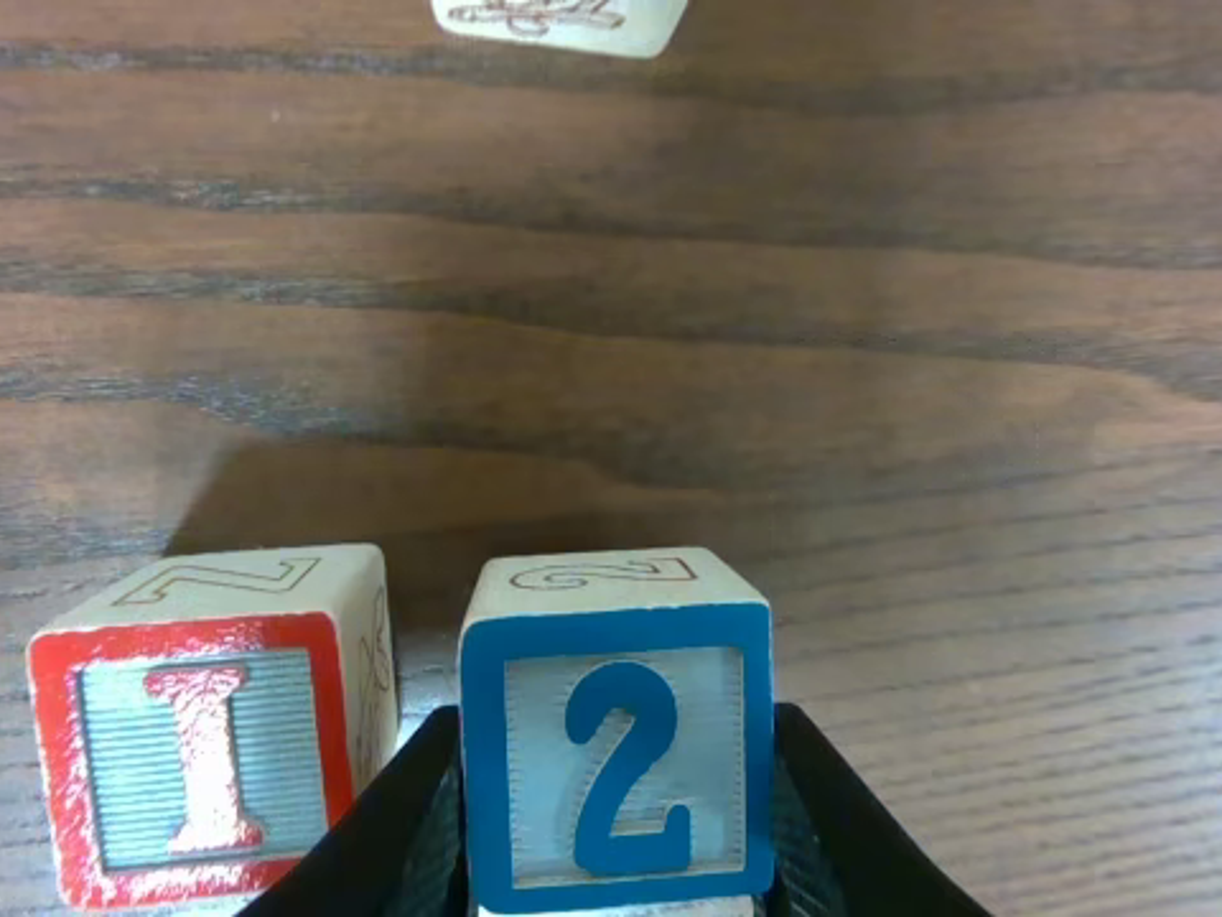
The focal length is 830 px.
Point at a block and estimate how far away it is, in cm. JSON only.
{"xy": [614, 640], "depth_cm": 7.8}
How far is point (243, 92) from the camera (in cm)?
10.4
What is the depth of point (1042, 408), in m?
0.121
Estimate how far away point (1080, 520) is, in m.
0.124
